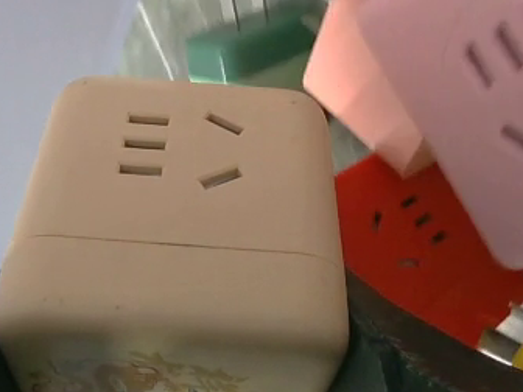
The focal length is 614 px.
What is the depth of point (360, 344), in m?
0.090
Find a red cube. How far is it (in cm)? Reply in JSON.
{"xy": [414, 234], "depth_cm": 16.8}
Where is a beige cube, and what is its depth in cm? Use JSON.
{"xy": [166, 265], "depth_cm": 10.0}
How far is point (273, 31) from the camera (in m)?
0.195
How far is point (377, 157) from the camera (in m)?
0.174
